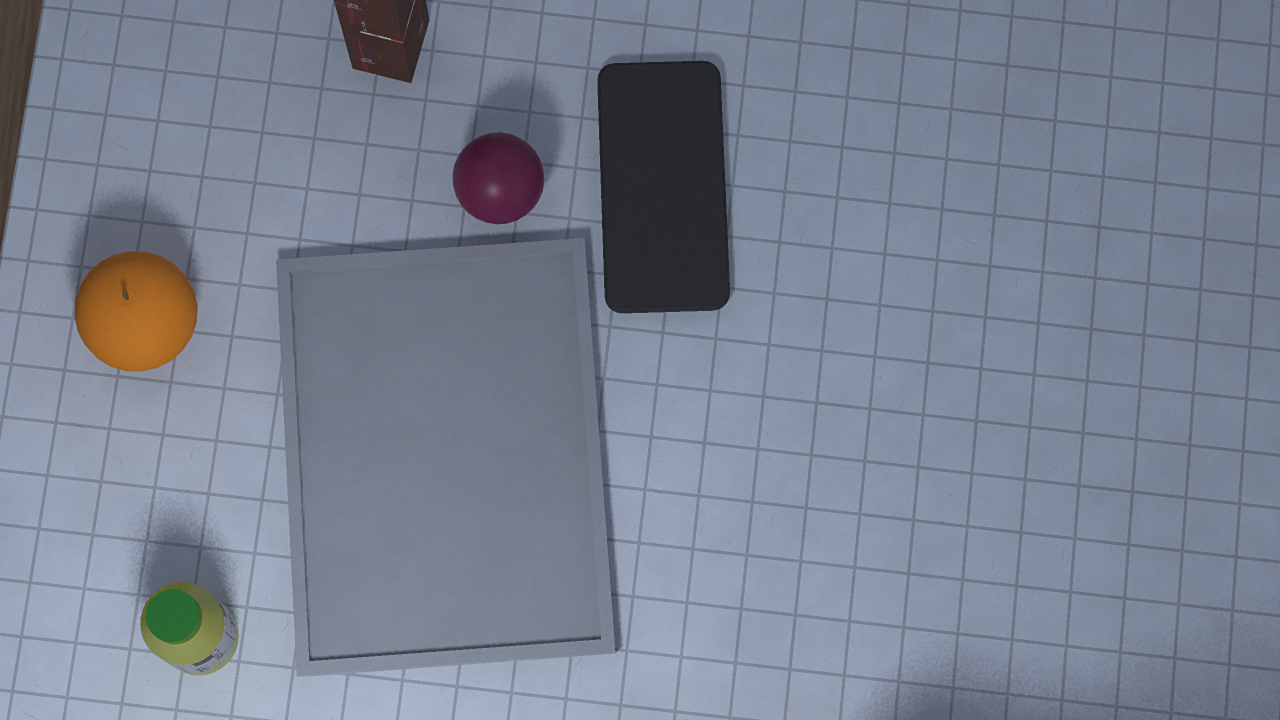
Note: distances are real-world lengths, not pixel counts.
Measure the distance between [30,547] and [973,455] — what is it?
1.898 feet

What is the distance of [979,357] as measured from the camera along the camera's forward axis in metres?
1.667

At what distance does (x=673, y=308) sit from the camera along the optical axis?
166.3 cm

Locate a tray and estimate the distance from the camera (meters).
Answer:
(443, 458), 1.645 meters

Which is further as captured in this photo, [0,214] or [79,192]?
[0,214]

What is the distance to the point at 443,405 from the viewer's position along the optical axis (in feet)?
5.420

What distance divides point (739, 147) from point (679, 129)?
40 millimetres

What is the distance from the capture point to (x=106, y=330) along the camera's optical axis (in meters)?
1.598

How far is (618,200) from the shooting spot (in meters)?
1.676

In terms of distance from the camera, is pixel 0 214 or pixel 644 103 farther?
pixel 0 214

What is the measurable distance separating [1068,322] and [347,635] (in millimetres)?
485

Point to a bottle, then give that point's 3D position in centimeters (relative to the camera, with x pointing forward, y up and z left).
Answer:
[189,628], at (151.5, -15.1, 25.4)

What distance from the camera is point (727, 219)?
5.523 ft

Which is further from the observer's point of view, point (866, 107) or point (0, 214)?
point (0, 214)

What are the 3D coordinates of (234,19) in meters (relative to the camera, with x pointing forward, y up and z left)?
(1.706, 0.216, 0.257)

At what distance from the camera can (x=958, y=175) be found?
5.551ft

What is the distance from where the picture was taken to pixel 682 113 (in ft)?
5.541

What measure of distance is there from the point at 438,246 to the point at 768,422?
233 millimetres

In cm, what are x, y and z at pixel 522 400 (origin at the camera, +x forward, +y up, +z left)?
(165.4, -2.5, 7.2)
